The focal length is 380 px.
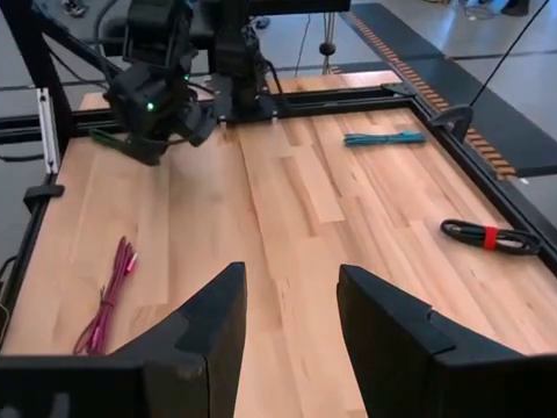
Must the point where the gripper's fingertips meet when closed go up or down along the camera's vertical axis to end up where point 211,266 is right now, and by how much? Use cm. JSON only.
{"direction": "down", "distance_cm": 6.1}

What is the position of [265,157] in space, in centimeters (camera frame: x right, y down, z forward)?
(-2.6, -9.7, 70.7)

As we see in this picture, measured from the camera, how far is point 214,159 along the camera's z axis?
27.40 inches

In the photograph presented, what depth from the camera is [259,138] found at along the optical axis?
750 millimetres

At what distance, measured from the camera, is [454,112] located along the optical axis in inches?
30.24

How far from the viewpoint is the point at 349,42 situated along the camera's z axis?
3519 mm

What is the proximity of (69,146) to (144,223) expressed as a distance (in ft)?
0.908

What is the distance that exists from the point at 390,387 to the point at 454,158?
2.402ft

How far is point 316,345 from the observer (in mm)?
447

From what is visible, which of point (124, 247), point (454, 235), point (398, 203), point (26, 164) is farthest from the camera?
point (26, 164)

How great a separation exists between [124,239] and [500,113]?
2876 millimetres

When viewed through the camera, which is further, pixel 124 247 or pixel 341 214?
pixel 341 214

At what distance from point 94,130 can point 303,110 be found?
430 mm

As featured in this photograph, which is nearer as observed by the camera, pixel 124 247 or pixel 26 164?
pixel 124 247

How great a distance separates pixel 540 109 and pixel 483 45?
3.790 ft

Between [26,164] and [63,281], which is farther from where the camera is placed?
[26,164]

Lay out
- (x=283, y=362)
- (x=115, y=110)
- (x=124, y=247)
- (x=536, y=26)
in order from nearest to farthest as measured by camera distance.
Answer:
(x=283, y=362) < (x=115, y=110) < (x=124, y=247) < (x=536, y=26)

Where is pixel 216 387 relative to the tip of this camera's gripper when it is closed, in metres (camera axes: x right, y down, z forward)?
(-0.016, 0.011, -0.045)

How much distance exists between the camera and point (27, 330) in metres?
0.441

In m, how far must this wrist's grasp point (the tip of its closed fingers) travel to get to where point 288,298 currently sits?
0.394

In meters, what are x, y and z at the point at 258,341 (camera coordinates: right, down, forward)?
(-0.025, 0.159, 0.447)

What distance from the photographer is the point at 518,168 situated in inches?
87.46

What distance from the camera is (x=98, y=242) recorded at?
0.546 m

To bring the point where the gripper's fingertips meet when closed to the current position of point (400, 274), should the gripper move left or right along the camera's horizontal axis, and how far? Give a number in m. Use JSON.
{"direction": "right", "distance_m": 0.163}

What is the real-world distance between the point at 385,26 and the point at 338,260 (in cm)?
394.3

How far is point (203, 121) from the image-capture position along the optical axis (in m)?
0.601

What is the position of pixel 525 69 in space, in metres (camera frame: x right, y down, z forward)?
(2.062, -1.171, 3.220)
